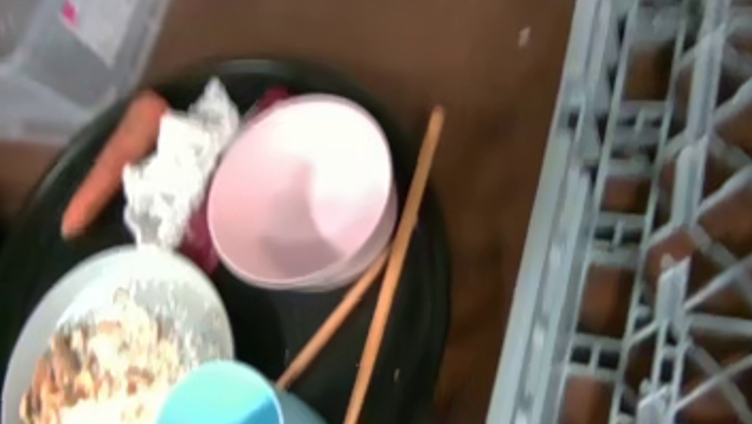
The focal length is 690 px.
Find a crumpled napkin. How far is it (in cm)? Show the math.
Position in the image: (173, 167)
Edges: (135, 242), (213, 80)
Span in the image = √((213 − 135)² + (242 − 80)²) = 180 px
True span ≈ 13.5 cm
Depth = focal length × true span / span in the image = 690 × 13.5 / 180 = 51.8 cm
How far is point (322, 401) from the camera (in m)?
0.415
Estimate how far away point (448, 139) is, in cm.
44.6
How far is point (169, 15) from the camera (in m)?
0.587
